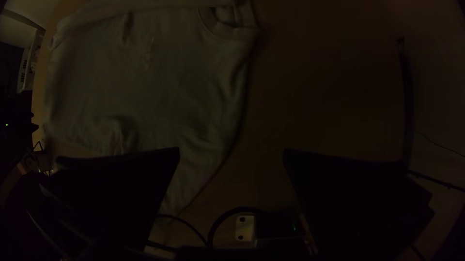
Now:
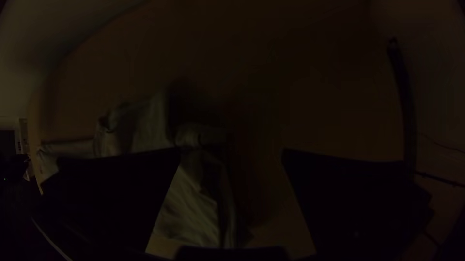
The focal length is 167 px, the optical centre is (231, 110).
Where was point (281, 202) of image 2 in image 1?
[289, 10]
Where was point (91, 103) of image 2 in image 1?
out of view
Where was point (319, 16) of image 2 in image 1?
out of view
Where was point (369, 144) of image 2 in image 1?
[357, 8]
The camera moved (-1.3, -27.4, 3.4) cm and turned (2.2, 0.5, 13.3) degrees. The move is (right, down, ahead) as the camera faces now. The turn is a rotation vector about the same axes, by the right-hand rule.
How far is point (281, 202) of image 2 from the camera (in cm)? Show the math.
Match in image 1: (289, 10)
Lens distortion: too large to triangulate
Estimated depth ≈ 17.9 cm
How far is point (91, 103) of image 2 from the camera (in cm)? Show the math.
Match in image 1: out of view, so can't triangulate
Estimated depth ≈ 21.4 cm
